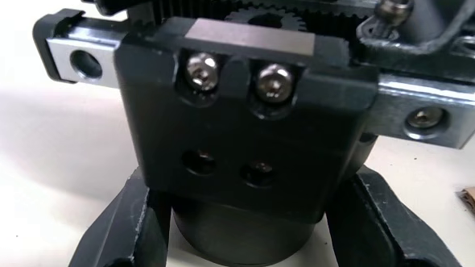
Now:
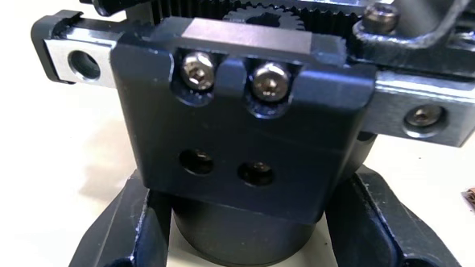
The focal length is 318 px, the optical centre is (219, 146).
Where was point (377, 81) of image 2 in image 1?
[380, 83]
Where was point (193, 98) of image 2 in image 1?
[196, 98]
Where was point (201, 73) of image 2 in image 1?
[205, 74]
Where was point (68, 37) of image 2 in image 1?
[70, 36]
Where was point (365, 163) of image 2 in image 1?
[365, 163]
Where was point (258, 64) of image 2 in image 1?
[261, 65]
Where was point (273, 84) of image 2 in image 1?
[276, 85]
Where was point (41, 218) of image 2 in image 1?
[39, 217]
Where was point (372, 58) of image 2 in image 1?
[375, 62]
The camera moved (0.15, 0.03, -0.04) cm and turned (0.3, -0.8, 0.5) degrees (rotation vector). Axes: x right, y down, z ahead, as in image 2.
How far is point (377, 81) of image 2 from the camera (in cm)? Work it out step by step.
In image 1: (380, 83)
Lens distortion: small
With the camera's turn undone = (380, 83) rotated by (-0.3, 0.8, -0.5) degrees = (385, 83)
Parallax in x = 385 - 377 = 8 px, too small to triangulate
Depth by eye ≈ 5.1 cm
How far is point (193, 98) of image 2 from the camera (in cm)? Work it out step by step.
In image 1: (196, 98)
Lens distortion: small
With the camera's turn undone = (196, 98) rotated by (-0.3, 0.8, -0.5) degrees = (200, 100)
Parallax in x = 200 - 193 = 7 px, too small to triangulate
Depth by eye ≈ 5.0 cm
